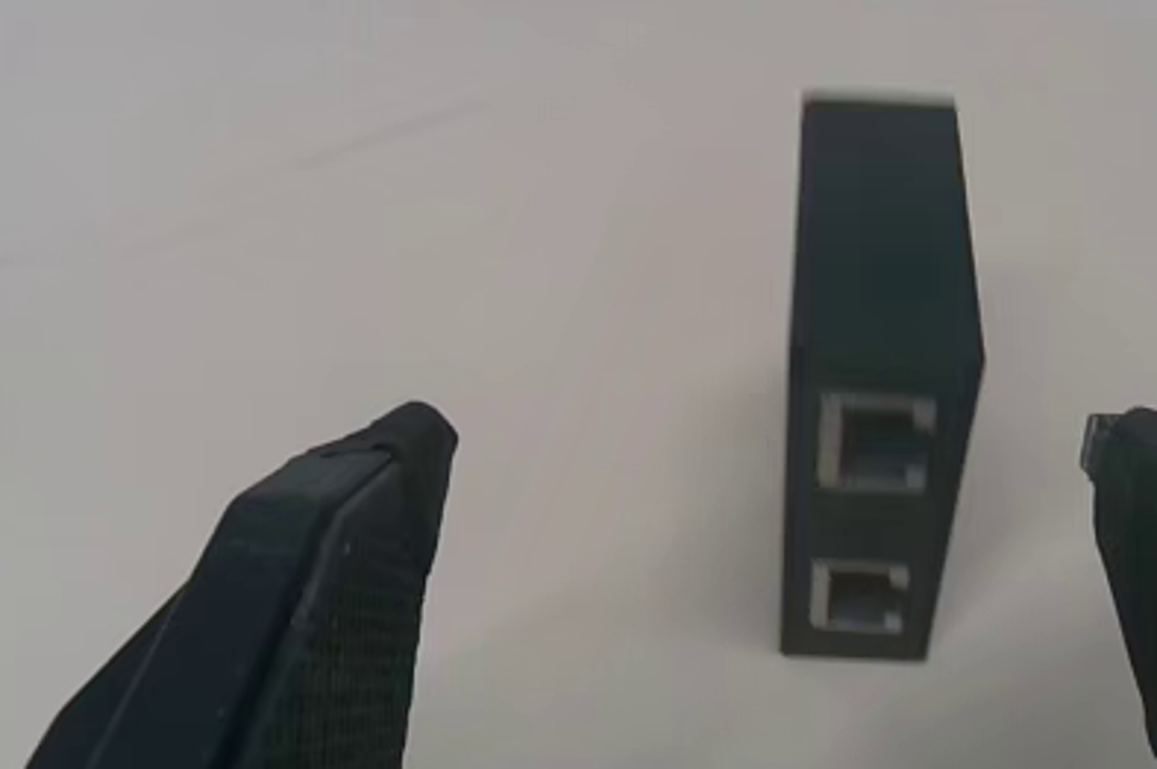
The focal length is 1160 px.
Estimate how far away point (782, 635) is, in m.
0.136
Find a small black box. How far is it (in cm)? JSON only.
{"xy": [885, 300], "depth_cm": 11.5}
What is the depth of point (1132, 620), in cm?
9.4
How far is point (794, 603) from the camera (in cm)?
13.1
